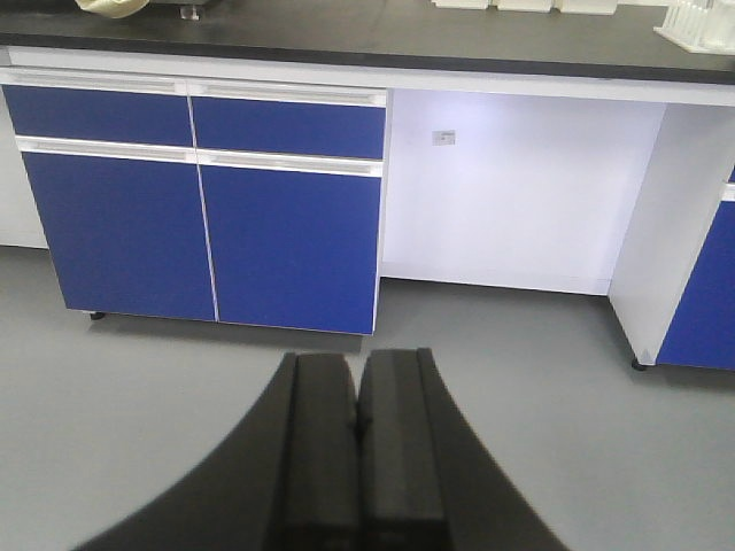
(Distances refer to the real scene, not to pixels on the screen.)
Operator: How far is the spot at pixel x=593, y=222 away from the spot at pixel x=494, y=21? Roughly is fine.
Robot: 0.6 meters
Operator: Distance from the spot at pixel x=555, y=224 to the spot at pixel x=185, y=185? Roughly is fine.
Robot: 1.0 meters
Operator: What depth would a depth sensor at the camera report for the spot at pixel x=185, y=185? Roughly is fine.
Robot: 1.2 meters
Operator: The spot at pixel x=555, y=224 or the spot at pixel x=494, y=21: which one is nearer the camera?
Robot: The spot at pixel x=494, y=21
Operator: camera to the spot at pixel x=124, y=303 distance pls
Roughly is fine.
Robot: 1.4 meters
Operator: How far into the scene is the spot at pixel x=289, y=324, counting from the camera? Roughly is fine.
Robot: 1.4 meters
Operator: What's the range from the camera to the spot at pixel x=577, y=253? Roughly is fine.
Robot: 1.6 meters
